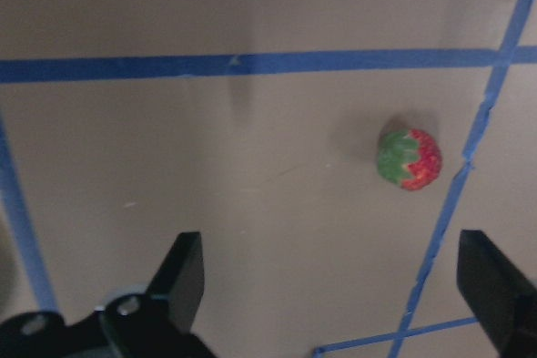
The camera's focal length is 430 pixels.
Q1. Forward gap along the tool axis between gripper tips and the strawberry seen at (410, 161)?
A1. roughly 2.1 in

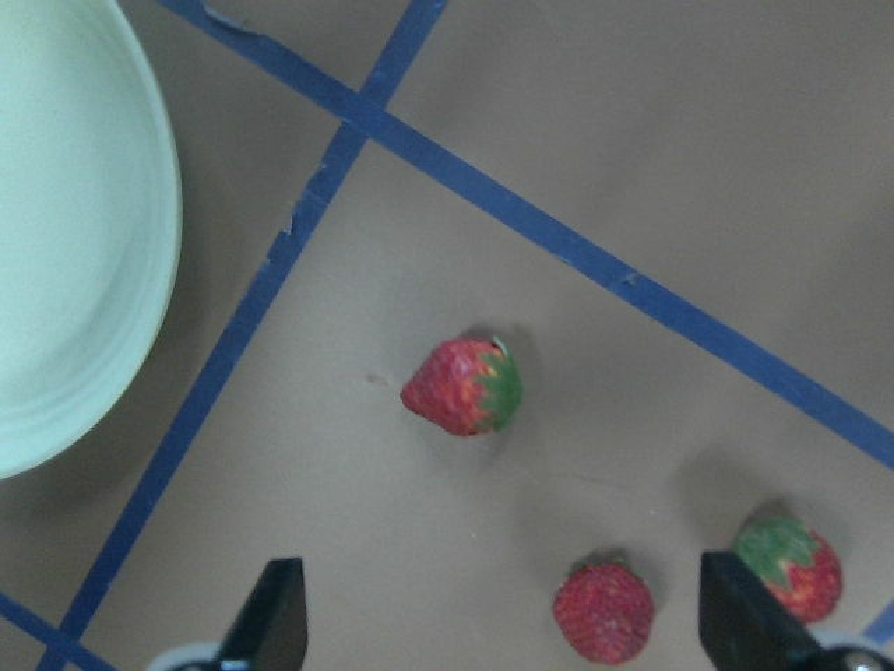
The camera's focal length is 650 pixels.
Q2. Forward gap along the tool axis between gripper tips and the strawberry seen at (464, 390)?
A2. roughly 1.4 in

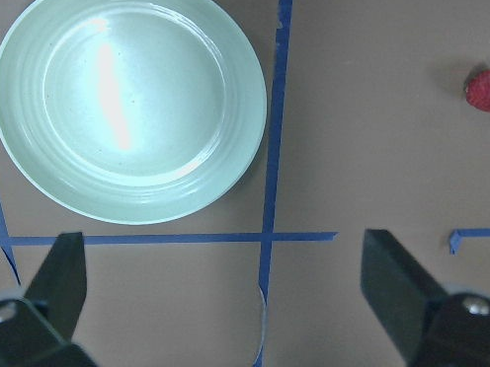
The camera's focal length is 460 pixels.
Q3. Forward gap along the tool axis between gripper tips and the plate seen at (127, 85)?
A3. roughly 7.6 in

